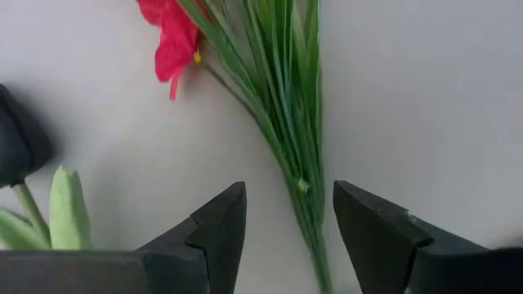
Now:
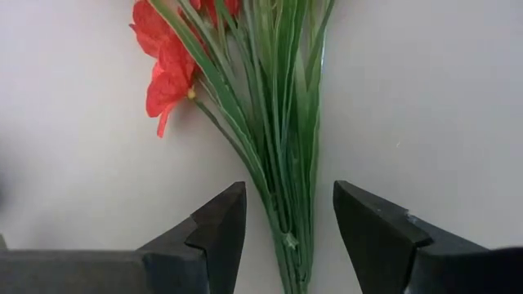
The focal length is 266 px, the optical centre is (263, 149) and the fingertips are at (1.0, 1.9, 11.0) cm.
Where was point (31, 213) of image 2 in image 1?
[79, 171]
